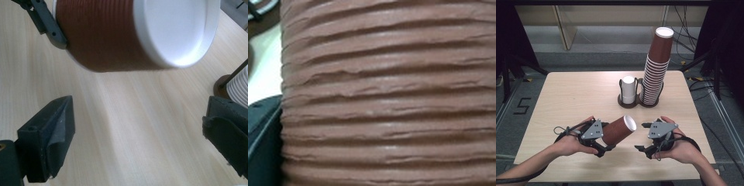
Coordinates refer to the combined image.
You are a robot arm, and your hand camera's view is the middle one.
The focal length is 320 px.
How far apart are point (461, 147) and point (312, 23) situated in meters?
0.042

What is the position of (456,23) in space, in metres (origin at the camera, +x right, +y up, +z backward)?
(0.017, 0.014, -0.061)

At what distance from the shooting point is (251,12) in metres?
0.323

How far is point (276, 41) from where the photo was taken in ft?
1.066

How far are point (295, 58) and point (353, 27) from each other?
0.019m

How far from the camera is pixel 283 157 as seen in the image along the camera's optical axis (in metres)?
0.080

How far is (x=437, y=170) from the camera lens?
0.057 meters

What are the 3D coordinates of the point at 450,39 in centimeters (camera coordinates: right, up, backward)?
(1.5, 1.0, -5.9)

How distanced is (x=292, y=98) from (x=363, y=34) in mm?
25

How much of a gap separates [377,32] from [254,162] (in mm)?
40

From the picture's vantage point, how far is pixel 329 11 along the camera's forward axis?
0.223 ft

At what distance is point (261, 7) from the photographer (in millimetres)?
329

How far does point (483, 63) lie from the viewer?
0.196 ft

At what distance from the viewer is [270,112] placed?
3.31 inches

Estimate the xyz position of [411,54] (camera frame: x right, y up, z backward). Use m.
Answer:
(0.008, 0.007, -0.060)

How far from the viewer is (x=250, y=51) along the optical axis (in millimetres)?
312
